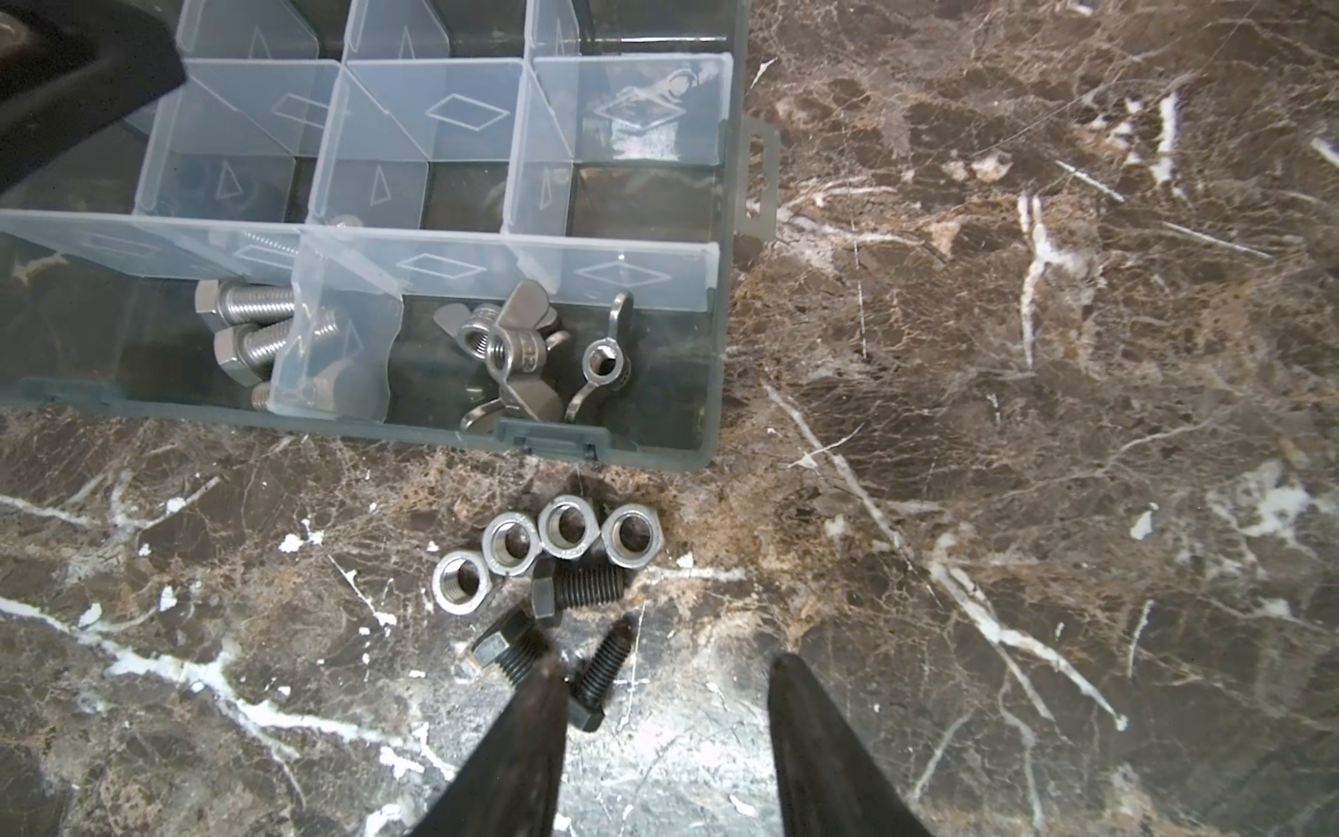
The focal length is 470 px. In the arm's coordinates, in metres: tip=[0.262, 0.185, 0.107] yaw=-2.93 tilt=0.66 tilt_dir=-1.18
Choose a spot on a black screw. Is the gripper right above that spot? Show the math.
Black screw: at (565, 588)
Spot straight below the gripper: (697, 592)
Error right in the image ≈ -0.049 m
Error up in the image ≈ 0.003 m
Image right, in the arm's axes = (cos(yaw), sin(yaw)) = (cos(-2.93), sin(-2.93)) = (-0.978, -0.210)
Image up, in the arm's axes = (-sin(yaw), cos(yaw)) = (0.210, -0.978)
Move = error right × image right + error up × image up = -0.049 × (-0.978, -0.210) + 0.003 × (0.210, -0.978) = (0.049, 0.007) m
New position = tip + move = (0.262, 0.185) + (0.049, 0.007) = (0.311, 0.192) m
Length of the move = √(0.049² + 0.007²) = 0.049 m
Lined up (within 0.02 m)? 0.049 ≥ 0.02, so no
